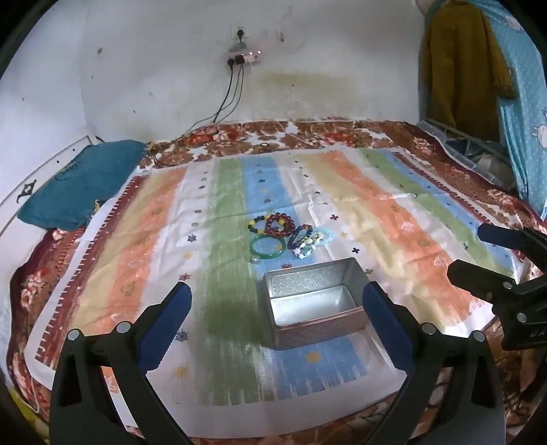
Prompt: The wall power strip near (244, 56) or the striped cloth near (393, 212), farther from camera?
Response: The wall power strip

Prompt: By how much does the camera's distance to the floral blanket near (308, 134) exceed its distance to the open metal tin near (321, 325)?
Response: 726 mm

Prompt: How far off is the spot at pixel (328, 251) from whoever took this picture?
Response: 408 mm

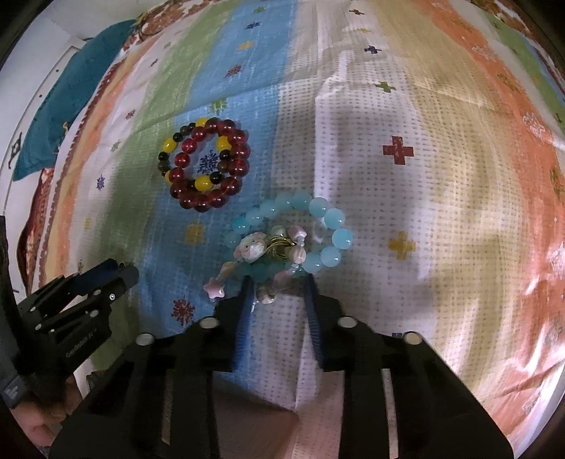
Prompt: The spot at pixel (332, 64) or the spot at pixel (432, 343), farther from camera?
Response: The spot at pixel (332, 64)

Prompt: By how much does the camera's distance to the spot at pixel (382, 90) exceed its distance to the spot at pixel (452, 185)?
Response: 21 mm

Prompt: How far off is the spot at pixel (368, 308) from whoever took this picture?
Response: 107 mm

